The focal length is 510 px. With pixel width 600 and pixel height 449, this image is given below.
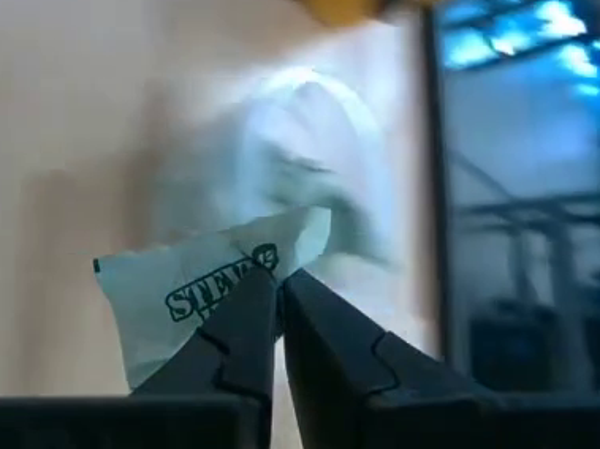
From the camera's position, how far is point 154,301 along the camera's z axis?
4.17 inches

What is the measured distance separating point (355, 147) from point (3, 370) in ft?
0.583

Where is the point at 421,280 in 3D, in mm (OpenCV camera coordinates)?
(111, 51, 495)

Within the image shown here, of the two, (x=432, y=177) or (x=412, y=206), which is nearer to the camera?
(x=412, y=206)

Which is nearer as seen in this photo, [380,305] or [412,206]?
[380,305]

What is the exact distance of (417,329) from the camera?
1.563 ft

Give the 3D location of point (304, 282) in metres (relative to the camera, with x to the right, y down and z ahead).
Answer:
(0.001, 0.011, 0.098)

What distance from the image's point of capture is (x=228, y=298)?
0.089 meters

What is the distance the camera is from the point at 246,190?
0.589 feet

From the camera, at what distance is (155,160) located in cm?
24.9

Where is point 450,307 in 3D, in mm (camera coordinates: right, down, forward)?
(141, 78, 512)

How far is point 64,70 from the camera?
21.1 centimetres

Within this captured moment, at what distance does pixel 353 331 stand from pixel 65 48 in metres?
0.198

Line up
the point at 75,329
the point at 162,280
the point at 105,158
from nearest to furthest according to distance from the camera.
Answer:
the point at 162,280 < the point at 75,329 < the point at 105,158

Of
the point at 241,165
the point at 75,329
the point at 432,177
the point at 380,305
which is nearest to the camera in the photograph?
the point at 241,165

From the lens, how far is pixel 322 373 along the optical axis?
76 mm

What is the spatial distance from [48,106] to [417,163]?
0.386 m

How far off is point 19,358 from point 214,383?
0.522ft

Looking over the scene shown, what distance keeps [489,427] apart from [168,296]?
7.9 cm

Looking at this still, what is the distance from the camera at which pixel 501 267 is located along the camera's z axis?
284.0 cm

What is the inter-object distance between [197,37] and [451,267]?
1.136 ft

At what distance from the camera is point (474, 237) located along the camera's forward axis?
2725 mm

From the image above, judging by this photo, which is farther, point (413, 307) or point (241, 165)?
point (413, 307)
